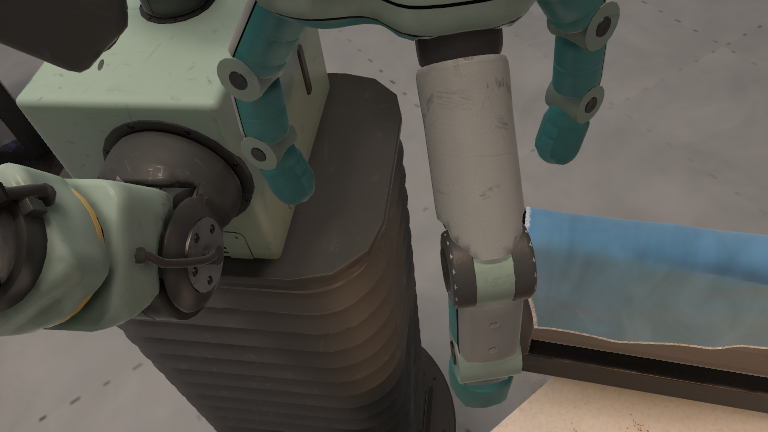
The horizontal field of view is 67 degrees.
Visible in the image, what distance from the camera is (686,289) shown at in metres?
0.495

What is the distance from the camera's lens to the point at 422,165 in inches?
86.94

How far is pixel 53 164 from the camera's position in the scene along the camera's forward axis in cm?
232.9

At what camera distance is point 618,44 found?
8.353ft

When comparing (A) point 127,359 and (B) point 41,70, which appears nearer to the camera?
(B) point 41,70

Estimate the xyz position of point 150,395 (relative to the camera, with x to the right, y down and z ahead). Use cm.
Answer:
(-69.4, 53.4, 173.3)

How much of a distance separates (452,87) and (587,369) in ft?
2.065

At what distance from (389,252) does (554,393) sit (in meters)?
0.264

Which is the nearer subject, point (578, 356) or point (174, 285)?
point (174, 285)

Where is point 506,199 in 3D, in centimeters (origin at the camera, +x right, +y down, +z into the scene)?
(2.6, -0.3, 12.2)

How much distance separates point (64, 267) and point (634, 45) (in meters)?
2.670

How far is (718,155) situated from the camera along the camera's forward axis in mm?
2102

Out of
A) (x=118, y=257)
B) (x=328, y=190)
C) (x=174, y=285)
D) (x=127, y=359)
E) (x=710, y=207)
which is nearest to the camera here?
(x=118, y=257)

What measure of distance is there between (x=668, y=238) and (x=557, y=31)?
1.109 feet

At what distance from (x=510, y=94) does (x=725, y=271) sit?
434mm

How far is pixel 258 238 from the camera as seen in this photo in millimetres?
560

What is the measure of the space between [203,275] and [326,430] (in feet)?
1.981

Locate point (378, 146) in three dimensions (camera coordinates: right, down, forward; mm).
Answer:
(-6, -80, 672)

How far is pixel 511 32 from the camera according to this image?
2.672m

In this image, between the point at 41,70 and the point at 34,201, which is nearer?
the point at 34,201

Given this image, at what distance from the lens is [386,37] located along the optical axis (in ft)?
8.989

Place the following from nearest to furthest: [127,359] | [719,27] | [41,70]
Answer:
[41,70] → [127,359] → [719,27]

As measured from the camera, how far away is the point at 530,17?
8.959ft
